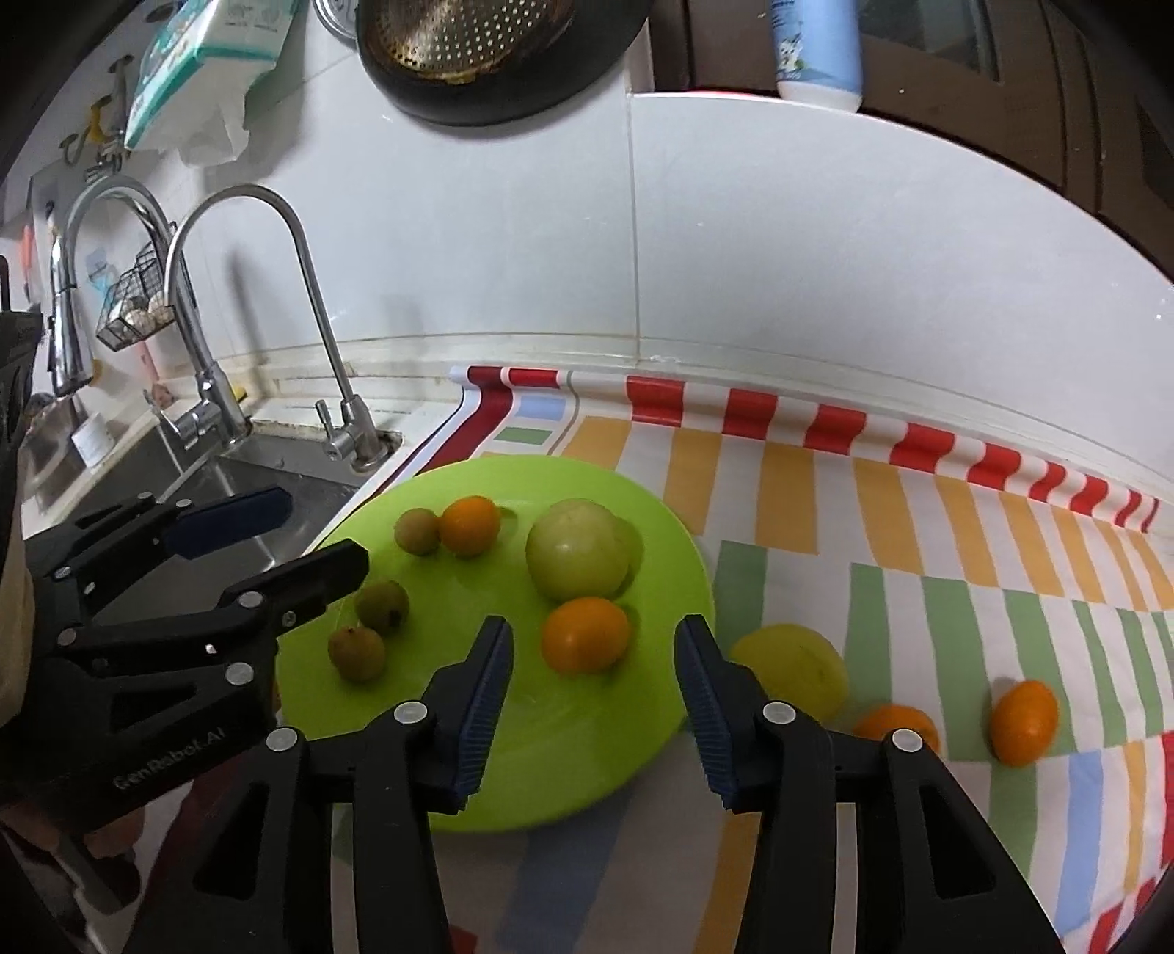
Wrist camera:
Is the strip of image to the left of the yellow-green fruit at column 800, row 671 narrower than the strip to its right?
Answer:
no
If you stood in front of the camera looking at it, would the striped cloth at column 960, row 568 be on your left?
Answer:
yes
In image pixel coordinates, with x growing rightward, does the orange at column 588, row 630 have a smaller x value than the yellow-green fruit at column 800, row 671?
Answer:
yes
